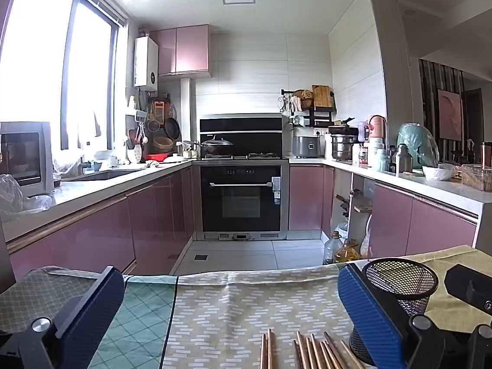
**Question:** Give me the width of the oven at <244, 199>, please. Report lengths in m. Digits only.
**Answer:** 0.83

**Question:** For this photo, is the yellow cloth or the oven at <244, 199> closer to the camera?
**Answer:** yellow cloth

